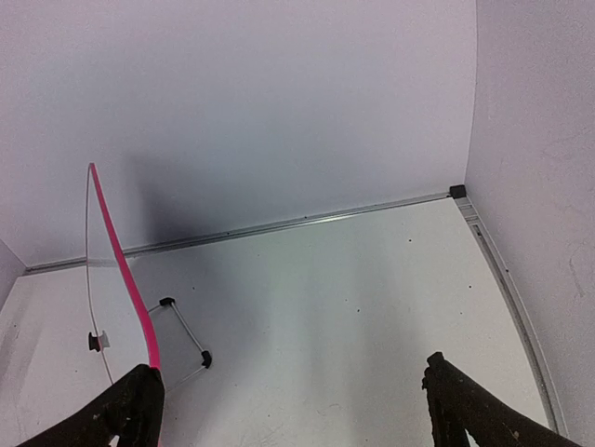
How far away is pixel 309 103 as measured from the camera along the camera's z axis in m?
0.45

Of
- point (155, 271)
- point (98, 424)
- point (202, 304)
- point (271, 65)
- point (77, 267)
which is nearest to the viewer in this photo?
point (98, 424)

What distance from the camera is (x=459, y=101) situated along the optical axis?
1.422 ft

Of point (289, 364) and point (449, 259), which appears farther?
point (449, 259)

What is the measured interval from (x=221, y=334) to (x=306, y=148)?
313 millimetres

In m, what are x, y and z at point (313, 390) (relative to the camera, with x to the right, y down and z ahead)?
(0.028, 0.201, 0.354)

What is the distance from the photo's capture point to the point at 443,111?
448mm

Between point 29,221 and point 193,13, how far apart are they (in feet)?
2.11

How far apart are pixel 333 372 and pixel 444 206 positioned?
336 millimetres

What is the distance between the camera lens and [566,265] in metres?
0.27

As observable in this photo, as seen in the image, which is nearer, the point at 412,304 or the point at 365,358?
the point at 365,358

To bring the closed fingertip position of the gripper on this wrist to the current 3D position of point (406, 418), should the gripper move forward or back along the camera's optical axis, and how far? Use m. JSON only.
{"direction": "forward", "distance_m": 0.207}

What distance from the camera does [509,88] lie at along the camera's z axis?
33.0 centimetres

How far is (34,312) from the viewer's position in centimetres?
56.3

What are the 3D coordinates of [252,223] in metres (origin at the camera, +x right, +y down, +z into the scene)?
(-0.074, -0.002, 0.615)

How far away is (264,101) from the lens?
44.5 centimetres

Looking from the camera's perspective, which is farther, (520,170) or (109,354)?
(109,354)

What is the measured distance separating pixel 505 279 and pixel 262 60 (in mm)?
465

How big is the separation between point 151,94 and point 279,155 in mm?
227

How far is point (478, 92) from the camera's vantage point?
0.41m

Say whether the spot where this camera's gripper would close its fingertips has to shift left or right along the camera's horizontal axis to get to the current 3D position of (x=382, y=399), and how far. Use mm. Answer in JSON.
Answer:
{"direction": "right", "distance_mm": 104}

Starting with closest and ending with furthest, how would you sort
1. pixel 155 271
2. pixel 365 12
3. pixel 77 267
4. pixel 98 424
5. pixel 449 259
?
pixel 98 424
pixel 365 12
pixel 449 259
pixel 155 271
pixel 77 267

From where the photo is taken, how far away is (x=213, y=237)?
61.2 cm

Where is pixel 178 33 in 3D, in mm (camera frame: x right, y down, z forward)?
(-153, -261, 367)

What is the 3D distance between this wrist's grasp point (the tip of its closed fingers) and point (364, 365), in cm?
30.6

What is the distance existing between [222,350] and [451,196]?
0.47 metres

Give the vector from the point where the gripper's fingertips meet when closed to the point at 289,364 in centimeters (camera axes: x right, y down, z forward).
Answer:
(-0.4, 12.8, 29.2)
